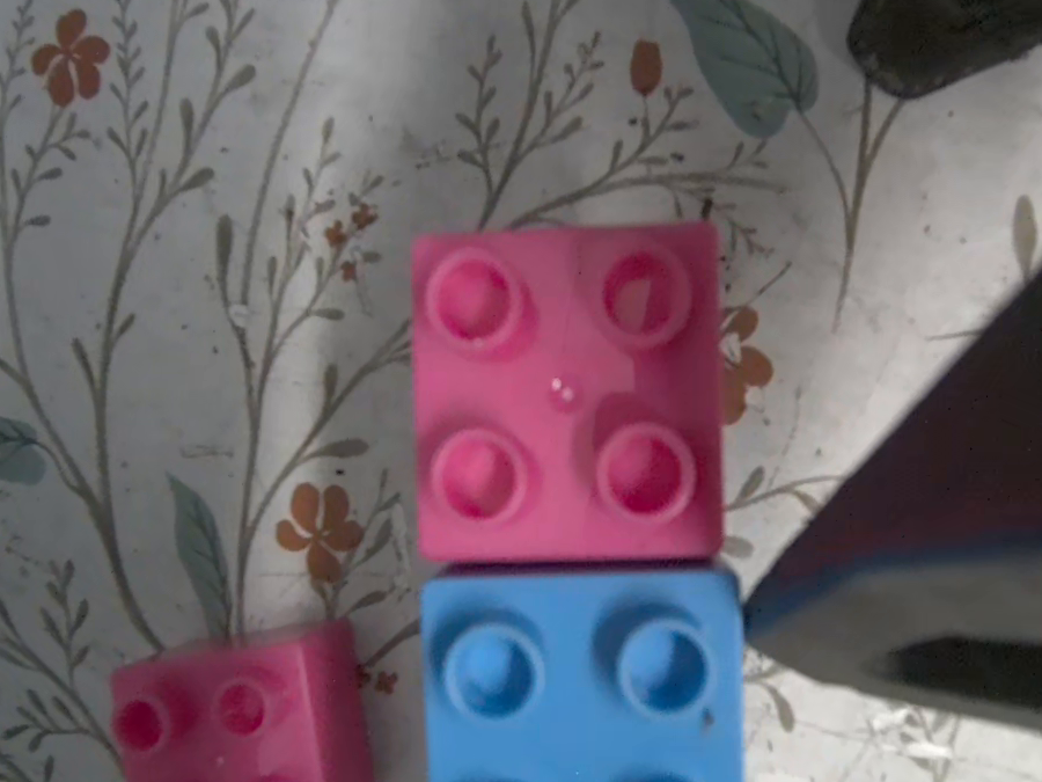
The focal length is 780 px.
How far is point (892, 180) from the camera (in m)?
0.133
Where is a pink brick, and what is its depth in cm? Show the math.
Pixel: (566, 326)
Edge pixels: (564, 229), (569, 560)
Size in pixels = √((569 - 564)² + (560 - 229)²) = 331 px
True size ≈ 3.1 cm
Distance from the camera = focal length · true size / size in pixels = 780 · 3.1 / 331 = 7.3 cm
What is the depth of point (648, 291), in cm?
7.9
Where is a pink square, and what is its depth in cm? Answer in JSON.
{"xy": [242, 740], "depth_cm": 11.7}
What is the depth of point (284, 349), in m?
0.139
